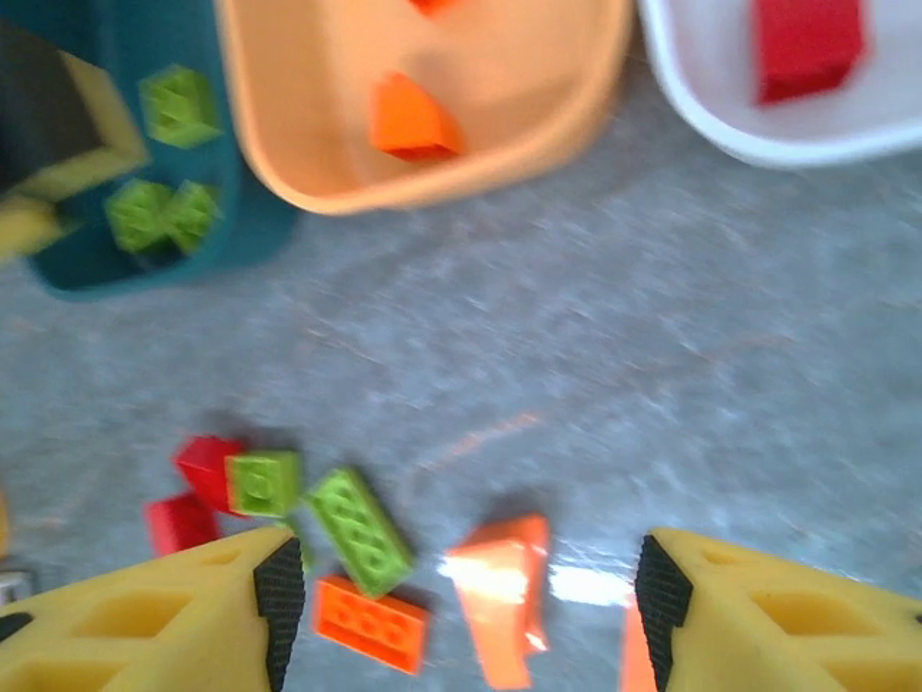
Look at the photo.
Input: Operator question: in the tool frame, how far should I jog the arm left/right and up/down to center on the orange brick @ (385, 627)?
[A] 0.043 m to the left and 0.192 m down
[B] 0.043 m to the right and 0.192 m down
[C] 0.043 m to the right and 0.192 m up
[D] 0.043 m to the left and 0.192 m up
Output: A
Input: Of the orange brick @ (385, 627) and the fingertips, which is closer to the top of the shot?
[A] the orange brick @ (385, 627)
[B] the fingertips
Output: B
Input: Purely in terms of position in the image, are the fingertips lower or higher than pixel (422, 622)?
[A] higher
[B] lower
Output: A
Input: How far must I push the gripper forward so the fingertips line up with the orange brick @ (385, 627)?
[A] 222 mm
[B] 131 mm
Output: B
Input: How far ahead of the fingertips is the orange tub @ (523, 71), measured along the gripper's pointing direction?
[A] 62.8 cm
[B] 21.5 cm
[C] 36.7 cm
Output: B
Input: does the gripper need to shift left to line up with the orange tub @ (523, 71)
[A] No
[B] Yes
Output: A
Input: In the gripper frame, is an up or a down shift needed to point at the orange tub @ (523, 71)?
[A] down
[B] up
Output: B
